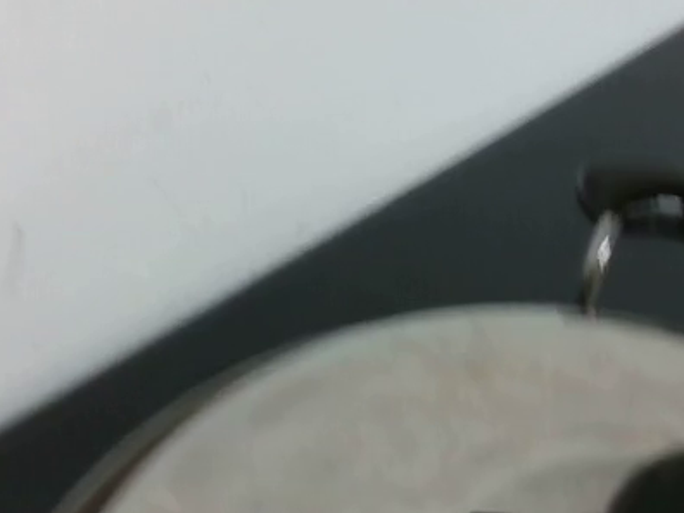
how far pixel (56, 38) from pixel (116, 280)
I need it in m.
About 0.112 m apart.
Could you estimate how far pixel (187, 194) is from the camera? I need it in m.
Maybe 0.435 m.
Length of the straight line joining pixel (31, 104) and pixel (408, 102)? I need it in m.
I'd say 0.200 m.
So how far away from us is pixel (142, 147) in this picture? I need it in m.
I'd estimate 0.406 m.
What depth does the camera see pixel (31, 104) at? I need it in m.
About 0.364 m from the camera.
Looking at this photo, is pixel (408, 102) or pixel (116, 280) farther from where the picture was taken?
Pixel (408, 102) is the more distant one.
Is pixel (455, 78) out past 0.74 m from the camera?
No.
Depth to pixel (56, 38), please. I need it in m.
That's 0.357 m.
